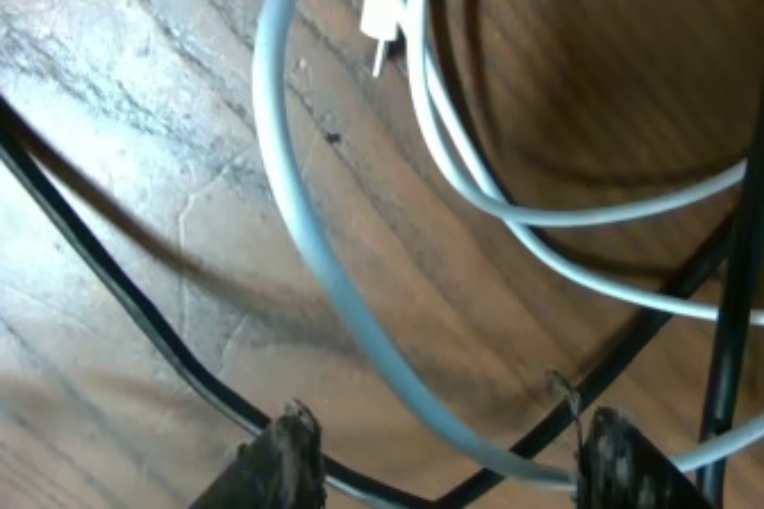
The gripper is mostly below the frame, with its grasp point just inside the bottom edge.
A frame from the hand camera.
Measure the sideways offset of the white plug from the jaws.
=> left: 1.0 centimeters
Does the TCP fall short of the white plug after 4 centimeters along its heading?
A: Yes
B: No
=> A
